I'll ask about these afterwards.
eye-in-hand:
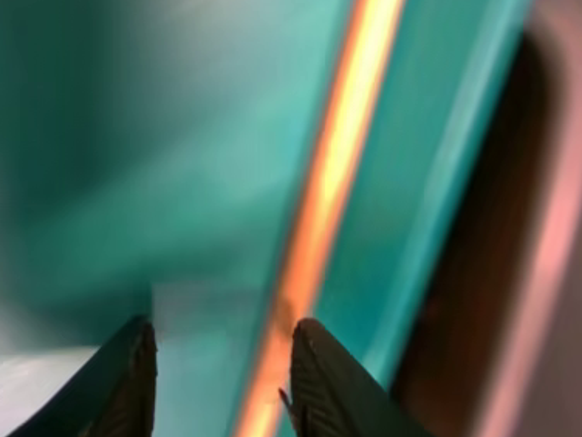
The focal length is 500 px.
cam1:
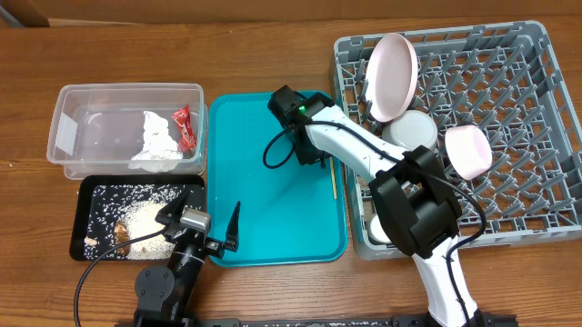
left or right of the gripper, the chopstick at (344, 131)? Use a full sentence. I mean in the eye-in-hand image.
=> For alignment with the chopstick at (344, 131), the direction of travel is right.
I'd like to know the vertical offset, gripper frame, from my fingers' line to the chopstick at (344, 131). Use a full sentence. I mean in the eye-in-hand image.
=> Viewed through the wrist-mounted camera, the chopstick at (344, 131) is displaced vertically from the gripper's boresight by 36 mm up.
